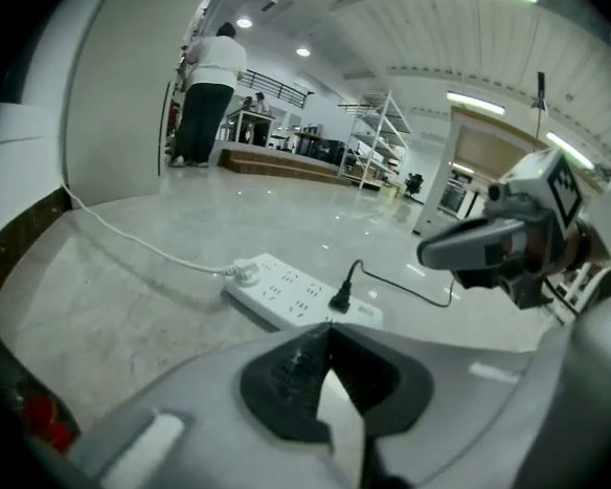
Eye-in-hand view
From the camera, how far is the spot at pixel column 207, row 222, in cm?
37.7 centimeters, roughly.

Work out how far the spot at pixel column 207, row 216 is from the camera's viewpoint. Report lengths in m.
Somewhere near 0.409 meters.

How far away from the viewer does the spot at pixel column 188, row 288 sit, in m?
It's roughly 0.193 meters from the lens.

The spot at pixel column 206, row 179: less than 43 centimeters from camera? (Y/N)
N

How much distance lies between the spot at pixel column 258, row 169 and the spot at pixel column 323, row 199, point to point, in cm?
That's roughly 80.0 centimeters.

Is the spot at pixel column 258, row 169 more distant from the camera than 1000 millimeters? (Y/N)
Y

